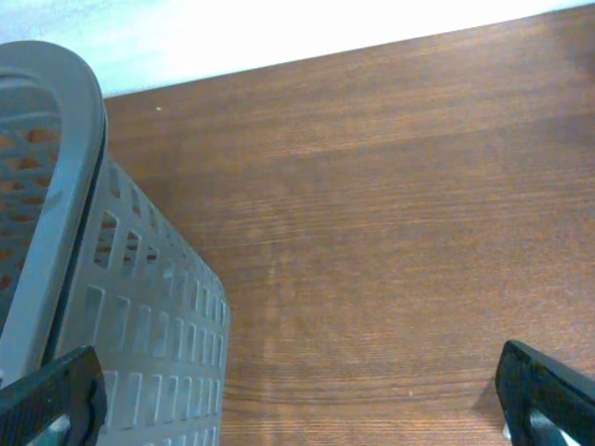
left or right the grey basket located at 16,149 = left
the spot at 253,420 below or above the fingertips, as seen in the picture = below
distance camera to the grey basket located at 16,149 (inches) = 9.5
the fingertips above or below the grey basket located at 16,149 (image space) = below
